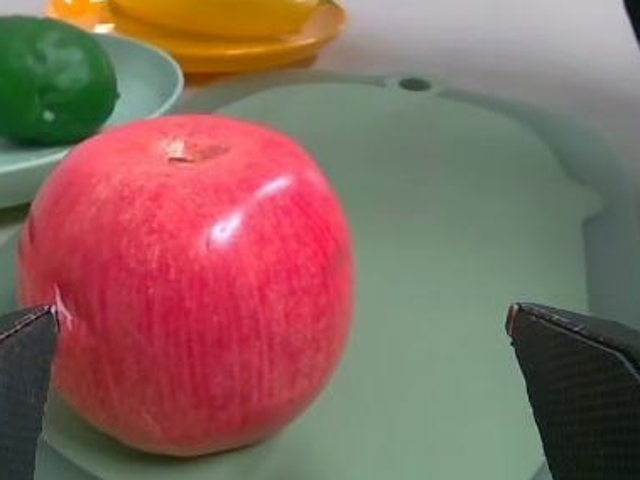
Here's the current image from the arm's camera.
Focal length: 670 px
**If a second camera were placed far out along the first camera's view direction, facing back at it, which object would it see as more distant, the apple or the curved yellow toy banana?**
the apple

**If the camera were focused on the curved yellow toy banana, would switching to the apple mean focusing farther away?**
no

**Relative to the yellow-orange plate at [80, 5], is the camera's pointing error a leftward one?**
no

